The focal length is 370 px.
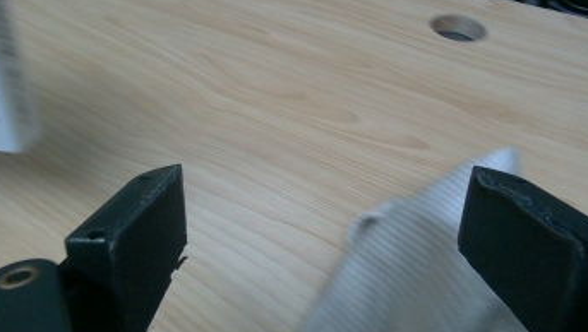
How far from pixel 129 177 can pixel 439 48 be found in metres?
0.264

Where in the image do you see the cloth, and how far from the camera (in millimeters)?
(410, 308), 149 millimeters

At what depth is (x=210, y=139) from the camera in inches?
9.45

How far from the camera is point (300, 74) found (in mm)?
289

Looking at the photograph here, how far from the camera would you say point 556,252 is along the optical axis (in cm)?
6.9

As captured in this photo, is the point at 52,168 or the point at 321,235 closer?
the point at 321,235

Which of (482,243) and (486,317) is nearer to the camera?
(482,243)

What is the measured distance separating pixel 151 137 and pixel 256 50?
12.2cm

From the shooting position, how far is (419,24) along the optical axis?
346mm

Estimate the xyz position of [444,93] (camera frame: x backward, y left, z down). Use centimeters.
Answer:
(-27.8, -11.1, -5.4)

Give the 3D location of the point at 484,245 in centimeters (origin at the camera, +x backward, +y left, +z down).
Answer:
(-8.9, -4.5, 1.9)

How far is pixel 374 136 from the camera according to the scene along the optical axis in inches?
9.68

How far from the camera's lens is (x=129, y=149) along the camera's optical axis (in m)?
0.232

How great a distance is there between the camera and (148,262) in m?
0.074

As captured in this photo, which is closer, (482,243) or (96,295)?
(96,295)

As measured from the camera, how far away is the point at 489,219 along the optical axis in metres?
0.087

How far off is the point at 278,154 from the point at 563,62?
25.5 centimetres

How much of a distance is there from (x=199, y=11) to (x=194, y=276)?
27.1 cm
